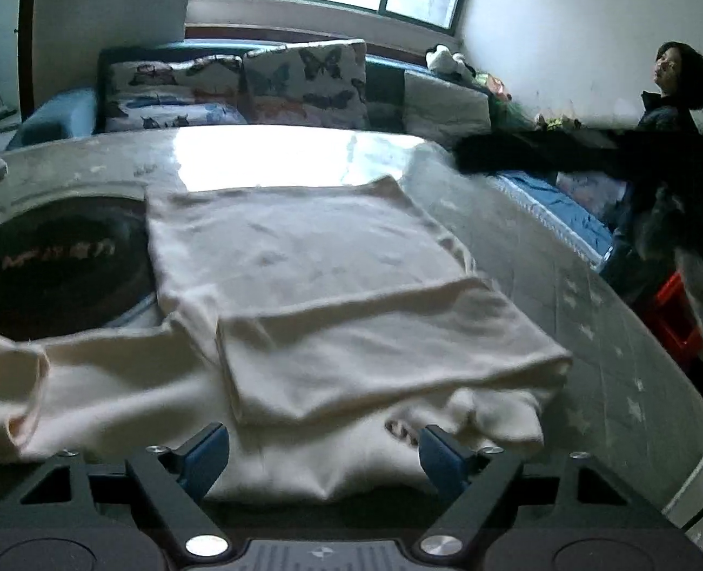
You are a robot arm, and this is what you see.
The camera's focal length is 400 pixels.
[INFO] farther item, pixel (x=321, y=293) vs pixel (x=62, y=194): pixel (x=62, y=194)
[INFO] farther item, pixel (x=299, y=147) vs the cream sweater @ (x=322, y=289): pixel (x=299, y=147)
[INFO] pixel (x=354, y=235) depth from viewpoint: 14.5 inches
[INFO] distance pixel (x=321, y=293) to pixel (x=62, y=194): 12.7 inches
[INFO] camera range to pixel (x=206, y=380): 8.0 inches
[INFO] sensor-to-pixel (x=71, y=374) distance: 7.5 inches
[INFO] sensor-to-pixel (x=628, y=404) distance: 11.2 inches
